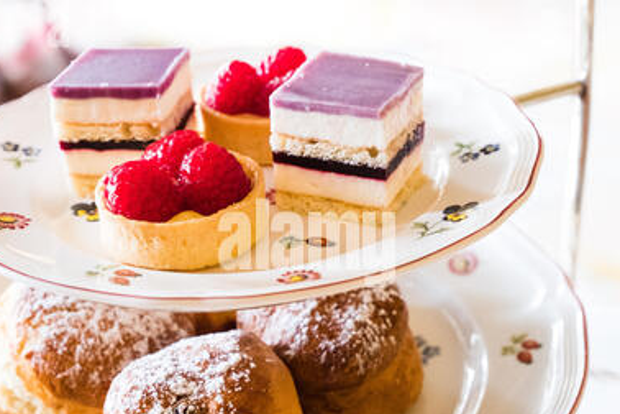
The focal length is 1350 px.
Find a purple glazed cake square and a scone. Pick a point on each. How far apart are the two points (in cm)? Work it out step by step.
Purple glazed cake square: pixel (348, 135), depth: about 37.7 cm
Scone: pixel (64, 355), depth: about 40.1 cm
Difference in the image plane: about 10.5 cm
Depth difference = 40.1 - 37.7 = 2.4 cm
Distance = sqrt(difference in the image plane^2 + depth difference^2) = sqrt(10.5^2 + 2.4^2) = 10.8 cm
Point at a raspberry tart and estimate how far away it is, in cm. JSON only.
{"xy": [181, 206], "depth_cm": 37.3}
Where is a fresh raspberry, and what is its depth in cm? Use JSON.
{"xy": [143, 191], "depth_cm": 36.5}
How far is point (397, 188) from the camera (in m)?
0.392
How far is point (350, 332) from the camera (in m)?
0.401
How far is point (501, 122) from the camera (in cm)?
40.8
